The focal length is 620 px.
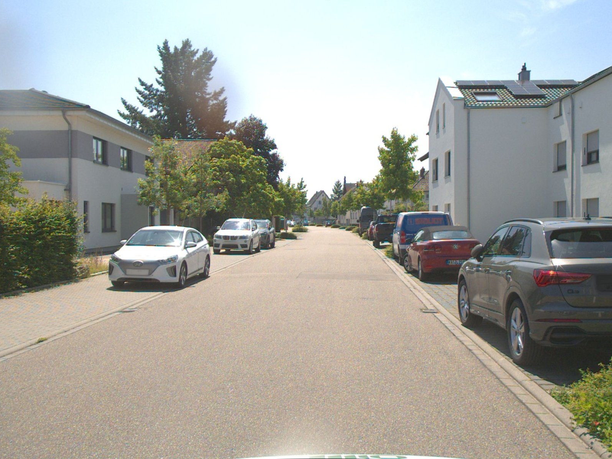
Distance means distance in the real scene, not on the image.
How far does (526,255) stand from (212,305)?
277 inches

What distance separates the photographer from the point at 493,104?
32963 mm

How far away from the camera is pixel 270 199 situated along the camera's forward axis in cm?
5166

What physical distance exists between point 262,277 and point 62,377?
11401 millimetres

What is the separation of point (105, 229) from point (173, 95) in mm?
38474

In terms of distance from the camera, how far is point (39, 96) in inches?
1274

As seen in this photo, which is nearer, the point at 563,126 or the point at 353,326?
the point at 353,326

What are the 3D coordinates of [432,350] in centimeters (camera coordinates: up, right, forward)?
(-146, 160, 776)

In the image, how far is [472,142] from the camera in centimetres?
3296

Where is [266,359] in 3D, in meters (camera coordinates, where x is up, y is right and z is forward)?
(-1.44, -0.46, 7.23)

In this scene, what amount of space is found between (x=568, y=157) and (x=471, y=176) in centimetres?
508

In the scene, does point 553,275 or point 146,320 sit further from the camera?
point 146,320

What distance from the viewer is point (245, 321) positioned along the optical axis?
10.0 metres

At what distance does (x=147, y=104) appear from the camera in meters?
73.8

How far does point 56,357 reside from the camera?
25.9ft

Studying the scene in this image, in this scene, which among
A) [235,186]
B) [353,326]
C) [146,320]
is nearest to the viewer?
[353,326]

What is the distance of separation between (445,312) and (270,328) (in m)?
3.63

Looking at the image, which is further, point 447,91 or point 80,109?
point 447,91

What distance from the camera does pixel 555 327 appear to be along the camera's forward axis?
244 inches

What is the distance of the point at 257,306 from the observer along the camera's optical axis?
11985 mm

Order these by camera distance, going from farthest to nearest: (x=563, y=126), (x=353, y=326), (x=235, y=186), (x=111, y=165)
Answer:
(x=235, y=186) > (x=111, y=165) > (x=563, y=126) > (x=353, y=326)

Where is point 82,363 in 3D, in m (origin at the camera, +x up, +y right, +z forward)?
(-1.51, -2.64, 7.40)

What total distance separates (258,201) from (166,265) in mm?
35244
